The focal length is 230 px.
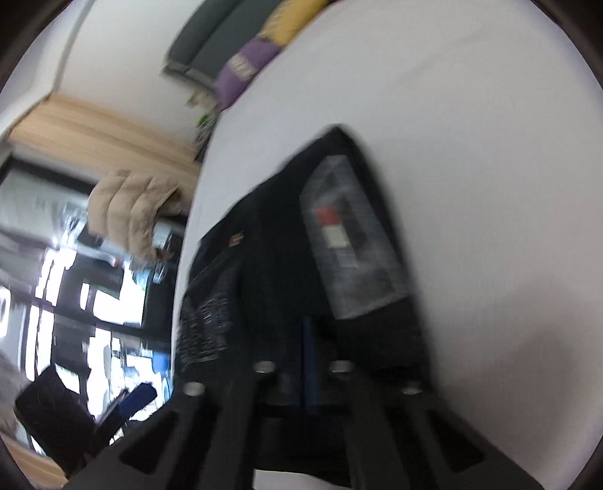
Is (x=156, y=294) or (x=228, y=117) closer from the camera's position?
(x=228, y=117)

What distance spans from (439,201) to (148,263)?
4.707ft

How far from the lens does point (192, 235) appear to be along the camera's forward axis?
0.518 meters

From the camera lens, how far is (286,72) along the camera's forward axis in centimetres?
42.6

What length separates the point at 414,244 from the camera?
116 mm

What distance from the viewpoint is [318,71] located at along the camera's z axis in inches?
11.32

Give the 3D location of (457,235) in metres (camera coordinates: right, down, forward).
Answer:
(0.080, -0.013, 0.098)

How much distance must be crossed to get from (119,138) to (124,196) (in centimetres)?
73.6

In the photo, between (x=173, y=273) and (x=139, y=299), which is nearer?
(x=173, y=273)

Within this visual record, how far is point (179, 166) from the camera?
153.7cm

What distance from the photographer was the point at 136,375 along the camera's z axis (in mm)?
1733

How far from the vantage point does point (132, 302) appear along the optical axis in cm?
219.9

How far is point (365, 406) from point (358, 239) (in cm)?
8.9

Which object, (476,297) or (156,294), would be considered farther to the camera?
(156,294)

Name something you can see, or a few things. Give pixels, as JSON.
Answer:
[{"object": "jeans", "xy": [271, 264]}]

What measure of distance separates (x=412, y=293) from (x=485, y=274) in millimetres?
39

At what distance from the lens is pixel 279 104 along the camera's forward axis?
1.169 ft

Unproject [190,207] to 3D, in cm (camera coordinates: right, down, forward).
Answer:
(-76.9, -37.8, 144.9)
